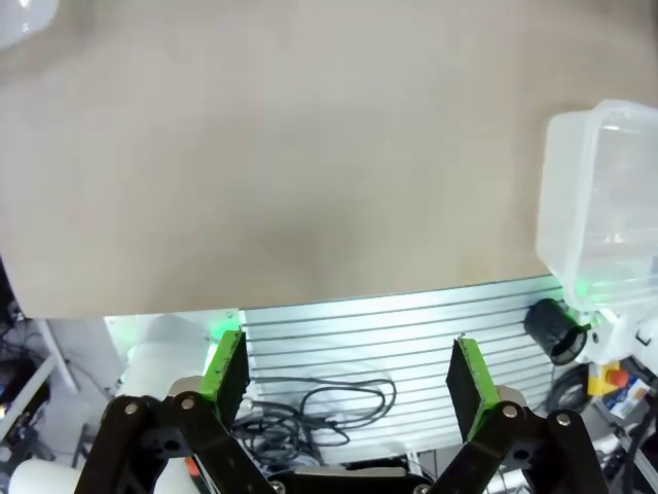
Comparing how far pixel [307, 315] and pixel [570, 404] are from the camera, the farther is pixel [570, 404].
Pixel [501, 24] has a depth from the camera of 29.8 centimeters.
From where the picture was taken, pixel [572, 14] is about 29.1 centimeters away.
